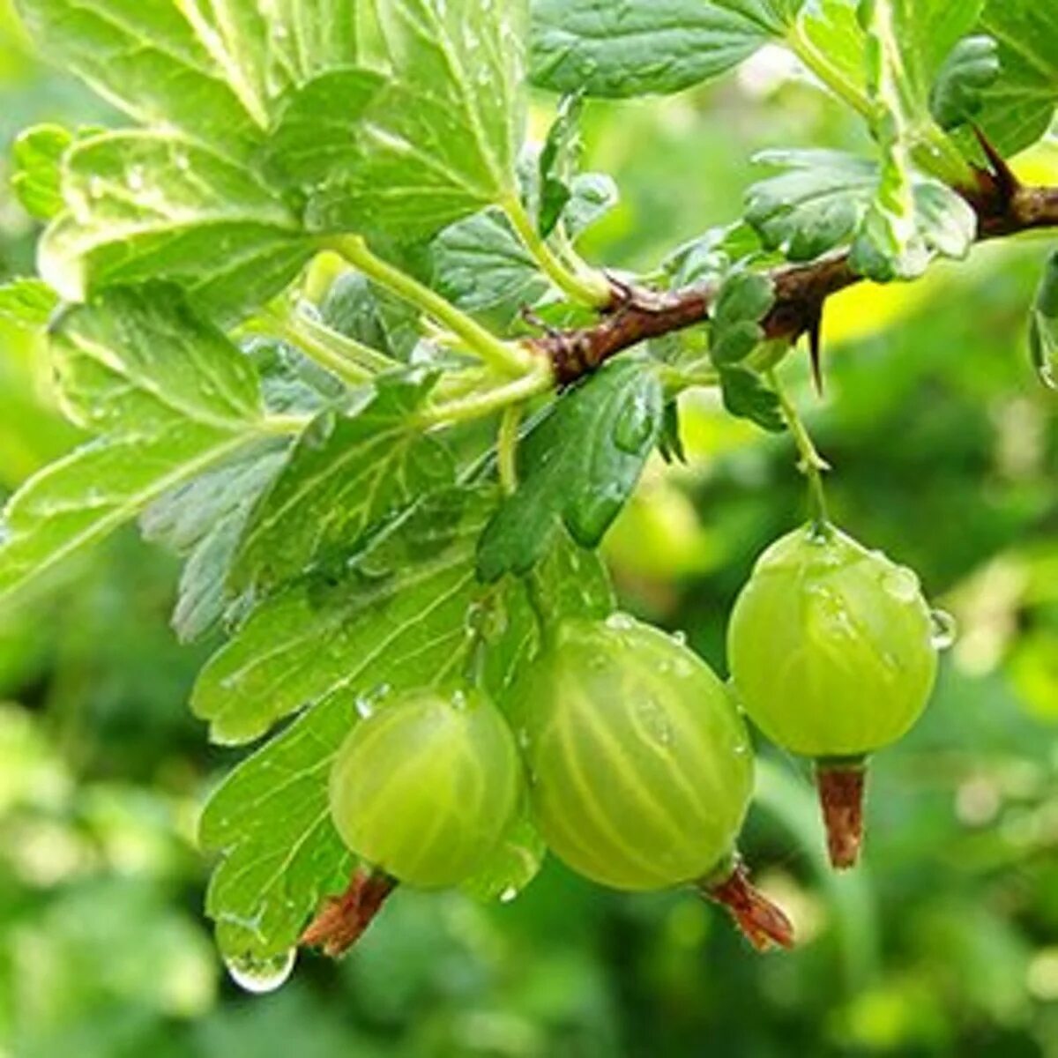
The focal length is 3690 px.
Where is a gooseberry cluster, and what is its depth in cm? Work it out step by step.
Location: (644, 741)
Endpoints: (348, 842), (932, 639)
Size in the image = √((932 − 348)² + (842 − 639)²) = 618 px
Real size ≈ 4.6 cm
Depth = focal length × real size ÷ size in the image = 3690 × 4.6 ÷ 618 = 27.5 cm
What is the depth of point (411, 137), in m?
0.268
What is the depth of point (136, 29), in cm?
26.1
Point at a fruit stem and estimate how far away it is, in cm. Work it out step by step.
Location: (806, 457)
Endpoints: (772, 368), (827, 529)
Size in the image = √((827 − 772)² + (529 − 368)²) = 170 px
Real size ≈ 1.3 cm
Depth = focal length × real size ÷ size in the image = 3690 × 1.3 ÷ 170 = 28.2 cm
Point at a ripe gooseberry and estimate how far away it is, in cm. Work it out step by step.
Location: (832, 662)
Endpoints: (816, 525), (852, 862)
Size in the image = √((852 − 816)² + (862 − 525)²) = 339 px
Real size ≈ 2.6 cm
Depth = focal length × real size ÷ size in the image = 3690 × 2.6 ÷ 339 = 28.3 cm
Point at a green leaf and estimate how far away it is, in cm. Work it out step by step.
Location: (374, 663)
Endpoints: (218, 940), (494, 495)
Size in the image = √((494 − 218)² + (940 − 495)²) = 524 px
Real size ≈ 4.1 cm
Depth = focal length × real size ÷ size in the image = 3690 × 4.1 ÷ 524 = 28.9 cm
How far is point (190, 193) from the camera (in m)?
0.258
